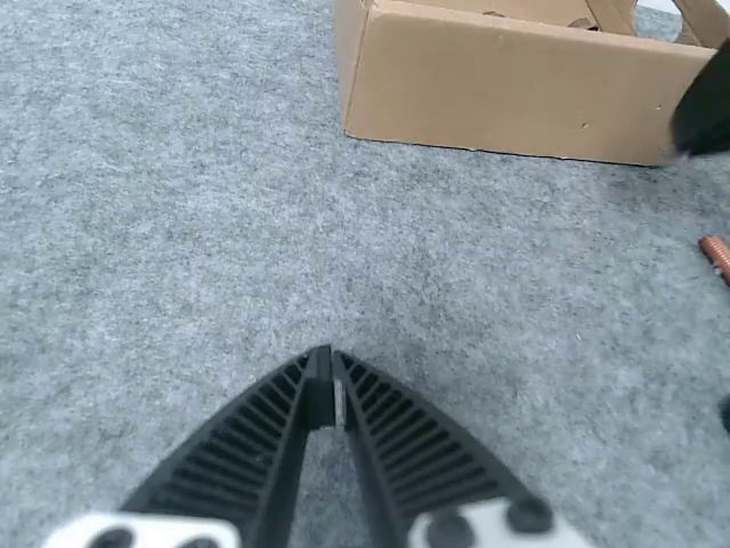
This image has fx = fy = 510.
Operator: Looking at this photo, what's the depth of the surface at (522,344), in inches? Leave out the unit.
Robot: 8.3
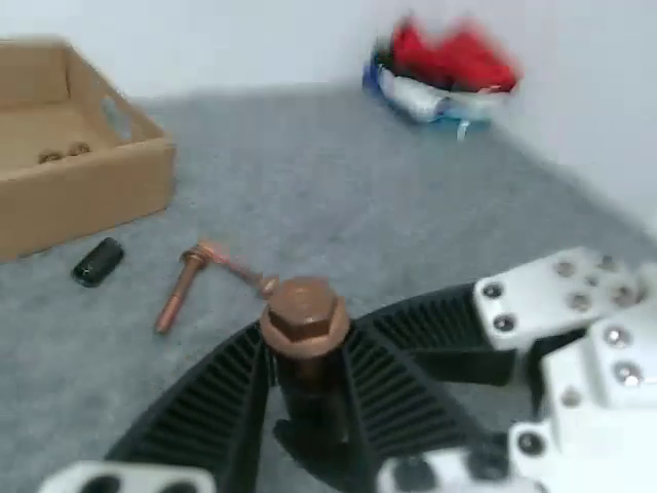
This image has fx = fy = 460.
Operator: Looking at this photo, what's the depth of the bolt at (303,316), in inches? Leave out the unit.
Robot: 4.1
